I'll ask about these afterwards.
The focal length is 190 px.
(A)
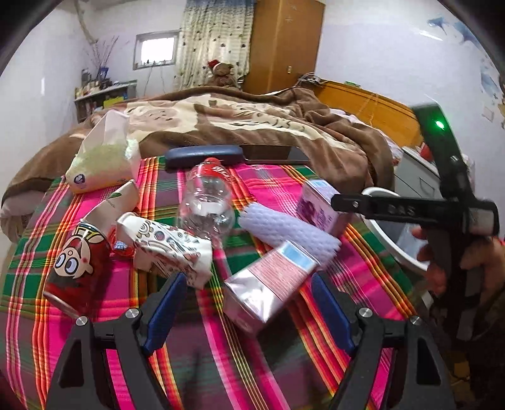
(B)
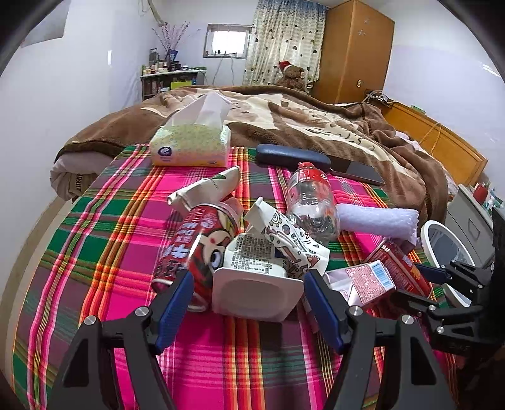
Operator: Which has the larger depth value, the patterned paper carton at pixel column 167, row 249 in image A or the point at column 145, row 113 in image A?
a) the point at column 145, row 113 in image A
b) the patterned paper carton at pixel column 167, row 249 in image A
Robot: a
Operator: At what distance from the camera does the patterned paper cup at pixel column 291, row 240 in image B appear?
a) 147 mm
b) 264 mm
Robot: a
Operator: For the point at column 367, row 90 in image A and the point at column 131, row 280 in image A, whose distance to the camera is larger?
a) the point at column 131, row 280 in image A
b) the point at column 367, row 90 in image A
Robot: b
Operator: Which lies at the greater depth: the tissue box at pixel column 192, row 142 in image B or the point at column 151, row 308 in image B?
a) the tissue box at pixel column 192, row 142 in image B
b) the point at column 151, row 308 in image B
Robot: a
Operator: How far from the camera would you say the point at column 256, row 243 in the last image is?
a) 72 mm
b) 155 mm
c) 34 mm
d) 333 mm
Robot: b
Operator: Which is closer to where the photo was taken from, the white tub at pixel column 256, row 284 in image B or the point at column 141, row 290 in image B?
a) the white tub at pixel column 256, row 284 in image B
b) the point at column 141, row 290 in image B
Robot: a
